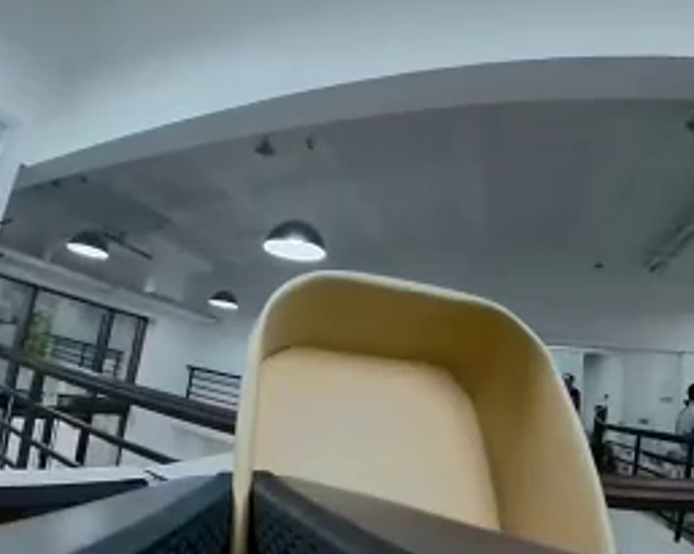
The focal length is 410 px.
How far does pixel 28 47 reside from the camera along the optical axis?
187.7 cm

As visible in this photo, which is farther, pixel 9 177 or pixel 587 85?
pixel 9 177

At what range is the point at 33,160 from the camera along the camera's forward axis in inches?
75.44

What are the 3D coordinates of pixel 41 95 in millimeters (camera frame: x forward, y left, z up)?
(2008, 1884, 1197)

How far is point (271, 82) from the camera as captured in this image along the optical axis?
4.753ft

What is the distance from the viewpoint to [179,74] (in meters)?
1.666

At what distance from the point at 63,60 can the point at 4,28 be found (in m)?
0.461

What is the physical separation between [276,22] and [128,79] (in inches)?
35.85

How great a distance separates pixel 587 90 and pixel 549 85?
12.7 centimetres

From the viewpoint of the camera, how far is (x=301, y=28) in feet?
4.907

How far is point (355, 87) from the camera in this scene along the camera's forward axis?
1.336 metres

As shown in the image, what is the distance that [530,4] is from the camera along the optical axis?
1194 mm

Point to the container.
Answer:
(406, 404)

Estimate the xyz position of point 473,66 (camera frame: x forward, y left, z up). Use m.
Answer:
(1.186, -0.405, 0.634)

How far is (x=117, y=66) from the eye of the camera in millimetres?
1945

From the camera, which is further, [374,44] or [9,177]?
[9,177]

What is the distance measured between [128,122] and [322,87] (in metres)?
0.994
